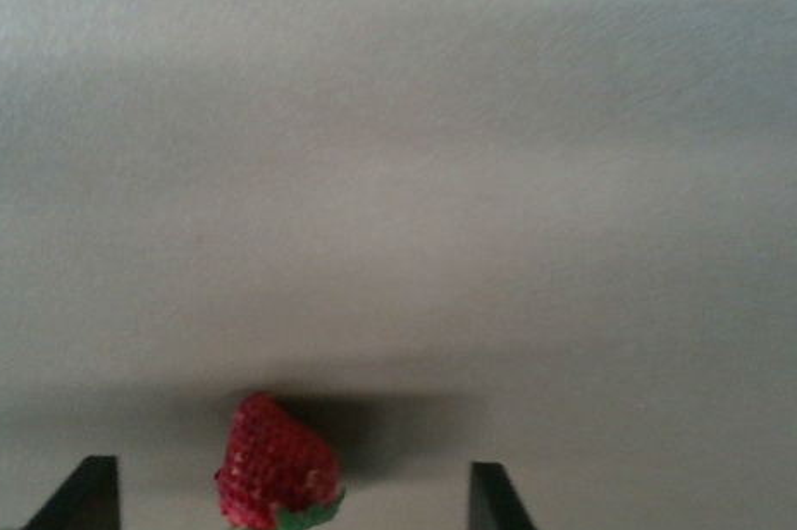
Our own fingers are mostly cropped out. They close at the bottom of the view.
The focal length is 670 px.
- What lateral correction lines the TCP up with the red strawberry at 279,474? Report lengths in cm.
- left: 0.3 cm
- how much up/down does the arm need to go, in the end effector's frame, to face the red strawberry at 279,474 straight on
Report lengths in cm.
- up: 0.9 cm
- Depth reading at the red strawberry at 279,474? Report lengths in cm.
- approx. 16.1 cm
